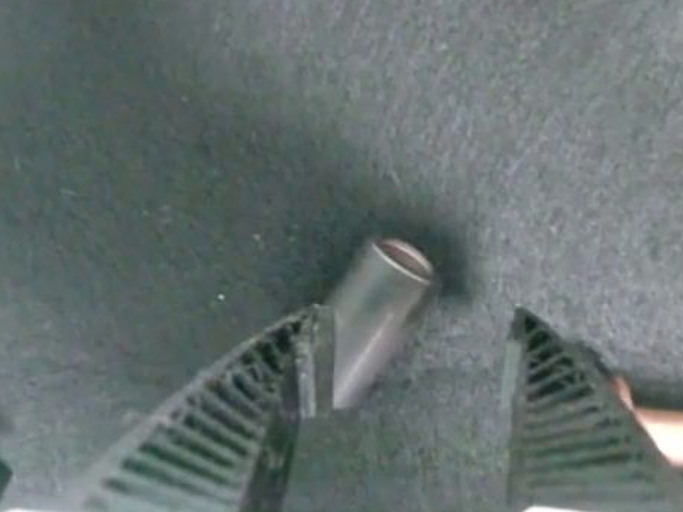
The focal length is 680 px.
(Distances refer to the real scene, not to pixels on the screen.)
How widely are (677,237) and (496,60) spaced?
5.2cm

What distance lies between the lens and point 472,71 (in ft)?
0.475

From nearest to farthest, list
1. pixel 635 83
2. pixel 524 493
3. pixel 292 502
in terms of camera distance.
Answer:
pixel 524 493, pixel 635 83, pixel 292 502

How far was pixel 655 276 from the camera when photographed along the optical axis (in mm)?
143

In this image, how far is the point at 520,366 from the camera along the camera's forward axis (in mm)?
111

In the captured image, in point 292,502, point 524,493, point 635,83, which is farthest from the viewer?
point 292,502

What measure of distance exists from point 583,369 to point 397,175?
0.066 metres

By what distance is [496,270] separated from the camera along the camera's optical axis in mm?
154

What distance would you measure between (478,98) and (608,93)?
2.6 cm

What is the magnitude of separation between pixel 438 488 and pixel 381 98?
0.315 ft

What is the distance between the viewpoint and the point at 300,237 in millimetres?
165

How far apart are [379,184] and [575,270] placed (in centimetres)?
4.8

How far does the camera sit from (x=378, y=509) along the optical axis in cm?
17.8

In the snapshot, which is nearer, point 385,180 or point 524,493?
point 524,493

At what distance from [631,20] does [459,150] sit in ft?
0.141

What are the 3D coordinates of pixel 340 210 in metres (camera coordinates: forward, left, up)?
(0.162, 0.000, 0.011)

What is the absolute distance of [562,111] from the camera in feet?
0.462

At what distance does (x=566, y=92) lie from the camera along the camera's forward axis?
13.9 centimetres

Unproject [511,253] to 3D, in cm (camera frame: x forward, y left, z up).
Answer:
(15.3, -3.8, 0.1)

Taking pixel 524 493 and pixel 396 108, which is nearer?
pixel 524 493

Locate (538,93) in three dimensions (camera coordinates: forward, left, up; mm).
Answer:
(142, -42, 34)

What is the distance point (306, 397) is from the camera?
0.124m

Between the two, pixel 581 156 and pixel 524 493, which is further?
pixel 581 156
